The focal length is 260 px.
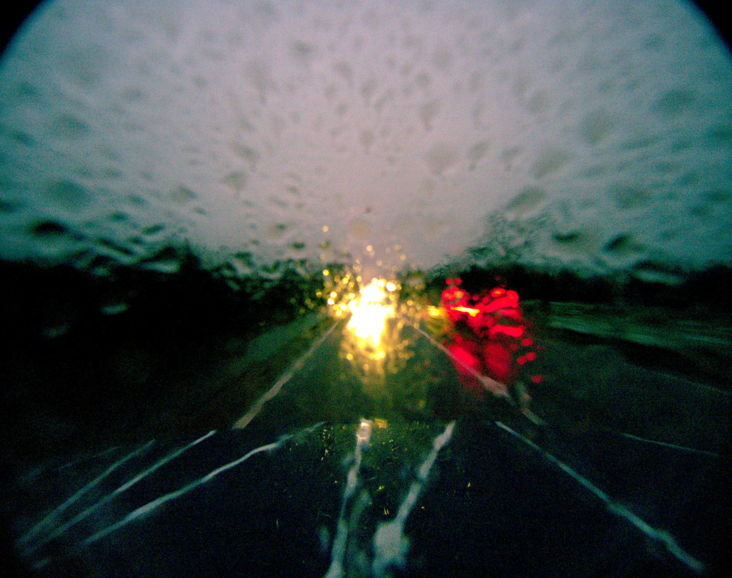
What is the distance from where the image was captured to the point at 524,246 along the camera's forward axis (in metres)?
25.3

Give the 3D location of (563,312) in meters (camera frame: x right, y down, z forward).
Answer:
(21.00, 2.22, 27.49)

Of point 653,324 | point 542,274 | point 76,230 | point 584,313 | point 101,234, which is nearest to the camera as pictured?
point 76,230

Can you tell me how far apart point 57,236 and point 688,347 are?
68.5 feet

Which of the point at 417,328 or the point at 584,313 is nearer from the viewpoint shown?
the point at 417,328

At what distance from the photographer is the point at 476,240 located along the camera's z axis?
3056 cm

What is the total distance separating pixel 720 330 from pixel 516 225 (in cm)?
1690

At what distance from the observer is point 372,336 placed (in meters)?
9.38

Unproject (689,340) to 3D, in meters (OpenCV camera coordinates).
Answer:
(15.39, 2.33, 12.27)

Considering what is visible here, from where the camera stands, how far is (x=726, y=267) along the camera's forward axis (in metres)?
29.9

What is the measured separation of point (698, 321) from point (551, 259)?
1056cm

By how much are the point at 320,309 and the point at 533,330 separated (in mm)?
21130

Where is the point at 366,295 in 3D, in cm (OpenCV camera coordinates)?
(-7, 46, 2940)

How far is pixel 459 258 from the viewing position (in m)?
37.9

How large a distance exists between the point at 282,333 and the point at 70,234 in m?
7.33

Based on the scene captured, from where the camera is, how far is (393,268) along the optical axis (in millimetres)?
72285

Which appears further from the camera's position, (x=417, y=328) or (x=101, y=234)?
(x=417, y=328)

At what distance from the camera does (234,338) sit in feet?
35.0

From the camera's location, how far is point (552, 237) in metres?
25.2

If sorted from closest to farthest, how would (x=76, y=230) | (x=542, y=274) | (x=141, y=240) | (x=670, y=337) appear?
(x=76, y=230), (x=141, y=240), (x=670, y=337), (x=542, y=274)

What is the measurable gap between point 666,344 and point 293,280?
2376 cm

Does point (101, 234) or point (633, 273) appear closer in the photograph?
point (101, 234)

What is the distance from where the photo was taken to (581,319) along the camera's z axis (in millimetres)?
21092
